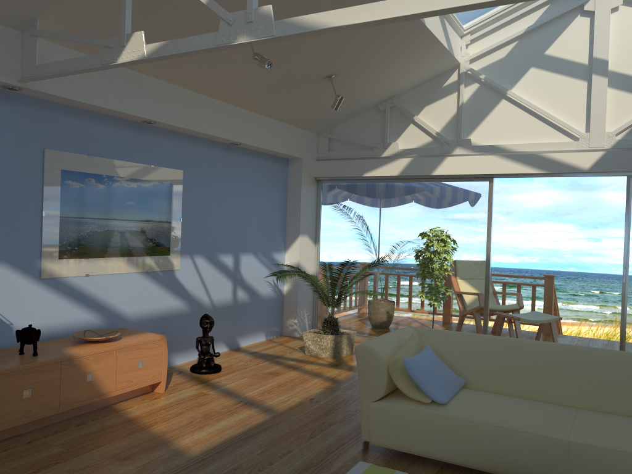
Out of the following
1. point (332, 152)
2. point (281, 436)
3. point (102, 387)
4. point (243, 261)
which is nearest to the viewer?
point (281, 436)

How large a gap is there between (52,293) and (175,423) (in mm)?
1355

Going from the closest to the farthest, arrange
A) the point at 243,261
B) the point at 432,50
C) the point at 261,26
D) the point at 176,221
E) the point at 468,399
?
the point at 261,26
the point at 468,399
the point at 176,221
the point at 432,50
the point at 243,261

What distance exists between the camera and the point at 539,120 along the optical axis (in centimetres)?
576

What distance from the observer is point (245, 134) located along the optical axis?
5682 mm

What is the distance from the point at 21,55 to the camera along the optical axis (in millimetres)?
3559

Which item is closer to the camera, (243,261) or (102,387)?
(102,387)

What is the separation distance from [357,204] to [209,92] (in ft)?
8.10

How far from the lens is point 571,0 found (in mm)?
5618

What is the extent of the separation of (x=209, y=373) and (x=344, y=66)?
10.4 ft

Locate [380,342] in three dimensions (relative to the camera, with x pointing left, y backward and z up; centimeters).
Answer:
(-40, -343, -66)

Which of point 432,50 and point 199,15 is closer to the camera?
point 199,15

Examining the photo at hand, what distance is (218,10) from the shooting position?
2.76 m

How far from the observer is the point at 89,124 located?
4266 millimetres

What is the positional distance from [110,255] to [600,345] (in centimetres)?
589

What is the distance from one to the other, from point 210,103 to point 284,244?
7.21 feet

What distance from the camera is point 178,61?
4.42 m

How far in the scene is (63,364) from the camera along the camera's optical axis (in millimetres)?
3537

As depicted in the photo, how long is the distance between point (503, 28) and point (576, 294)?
742 cm

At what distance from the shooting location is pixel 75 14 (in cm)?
354

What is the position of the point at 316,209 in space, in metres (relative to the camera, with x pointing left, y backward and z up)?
(-0.01, -7.07, 0.35)

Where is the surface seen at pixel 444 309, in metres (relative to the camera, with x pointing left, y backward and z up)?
(-1.47, -6.27, -0.83)

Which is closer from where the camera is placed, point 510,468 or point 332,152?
point 510,468
